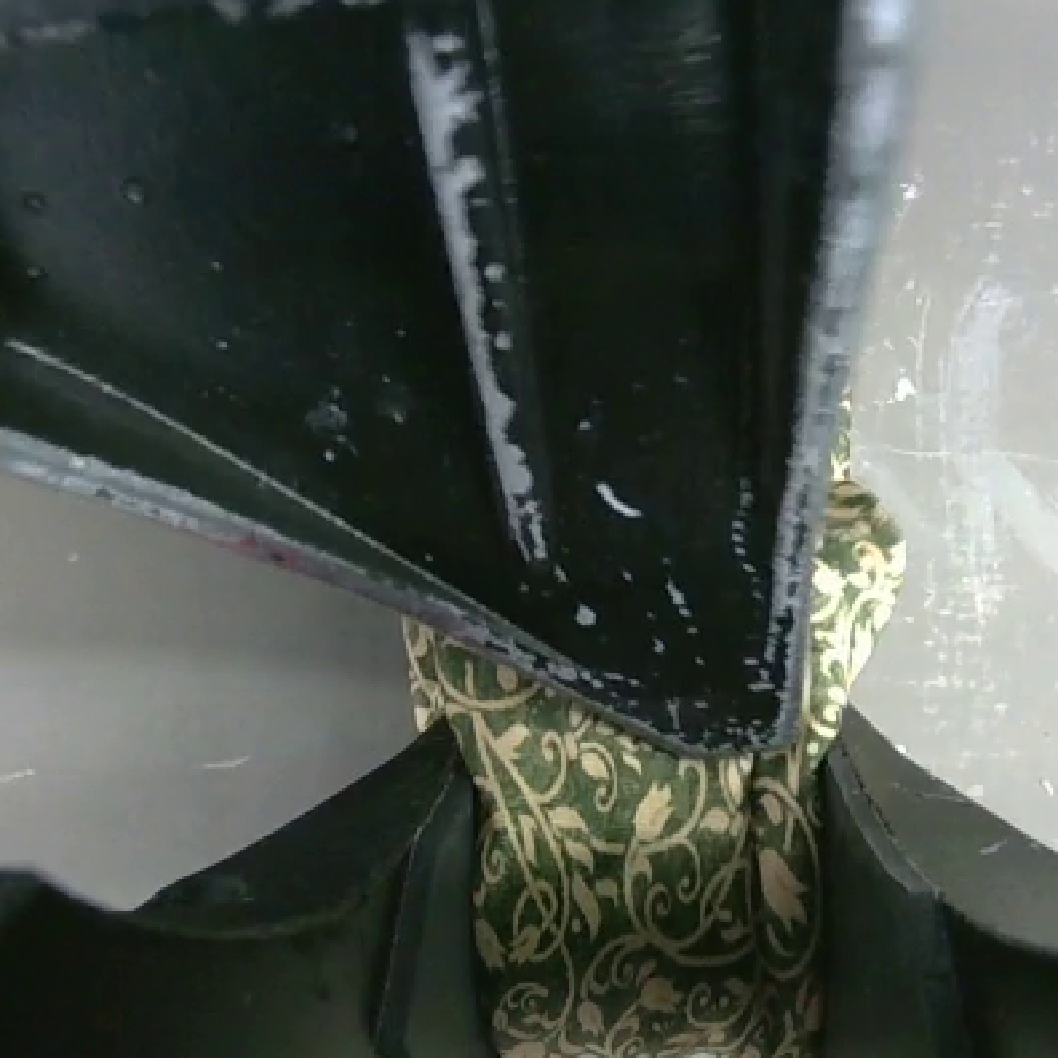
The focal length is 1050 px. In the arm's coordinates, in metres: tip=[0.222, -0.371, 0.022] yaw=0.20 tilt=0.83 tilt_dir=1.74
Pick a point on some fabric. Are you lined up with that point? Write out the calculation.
Fabric: at (650, 874)
Where the gripper would land if lowered vertically: (655, 686)
Offset right in the image ≈ -0.001 m
Offset up in the image ≈ -0.013 m
Image right, in the arm's axes = (cos(yaw), sin(yaw)) = (cos(0.20), sin(0.20)) = (0.980, 0.199)
Image up, in the arm's axes = (-sin(yaw), cos(yaw)) = (-0.199, 0.980)
Move = offset right × image right + offset up × image up = -0.001 × (0.980, 0.199) + (-0.013) × (-0.199, 0.980) = (0.002, -0.013) m
Goal = tip + move = (0.222, -0.371) + (0.002, -0.013) = (0.224, -0.384) m
Length of the move = √(0.002² + (-0.013)²) = 0.013 m
Lined up (within 0.02 m)? 0.013 < 0.02, so yes
